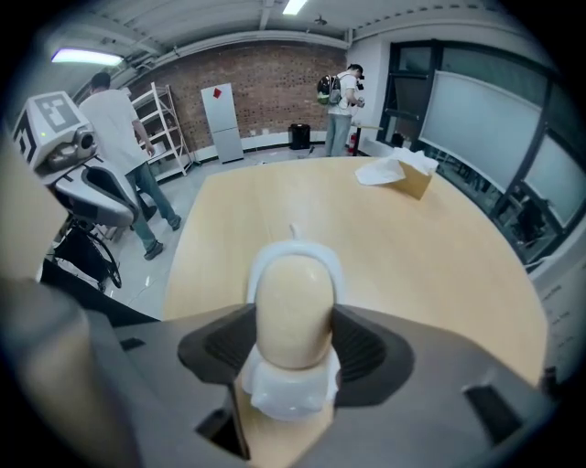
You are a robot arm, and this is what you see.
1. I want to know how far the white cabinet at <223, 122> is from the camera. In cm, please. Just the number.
118.2
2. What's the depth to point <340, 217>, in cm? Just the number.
18.0
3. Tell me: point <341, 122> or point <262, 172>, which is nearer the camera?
point <262, 172>
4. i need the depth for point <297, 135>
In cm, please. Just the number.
163.5
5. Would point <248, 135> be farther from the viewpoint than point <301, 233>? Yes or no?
yes
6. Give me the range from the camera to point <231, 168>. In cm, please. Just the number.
154.8
